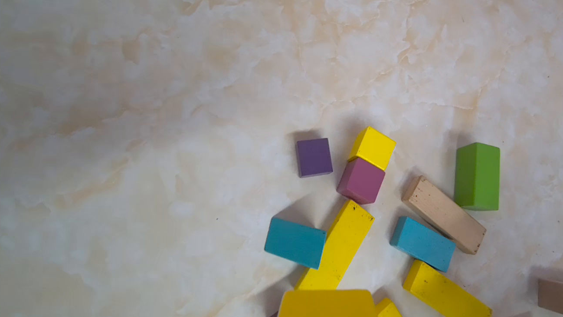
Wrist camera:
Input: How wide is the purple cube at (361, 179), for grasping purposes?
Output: 34 millimeters
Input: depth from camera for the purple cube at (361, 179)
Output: 257 millimeters
